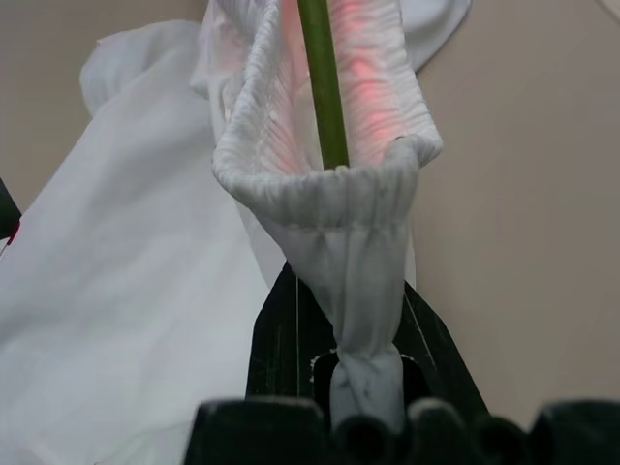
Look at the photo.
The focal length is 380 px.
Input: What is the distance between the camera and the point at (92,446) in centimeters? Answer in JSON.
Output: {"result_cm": 15.5}
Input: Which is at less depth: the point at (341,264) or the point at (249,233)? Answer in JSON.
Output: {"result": "point at (341,264)"}
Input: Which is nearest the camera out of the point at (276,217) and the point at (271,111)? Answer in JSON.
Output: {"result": "point at (276,217)"}
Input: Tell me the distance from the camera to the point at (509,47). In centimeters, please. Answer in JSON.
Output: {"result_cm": 24.5}
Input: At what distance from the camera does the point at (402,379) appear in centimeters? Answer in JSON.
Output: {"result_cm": 6.0}
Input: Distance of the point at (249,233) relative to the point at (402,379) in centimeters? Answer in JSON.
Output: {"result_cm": 13.4}
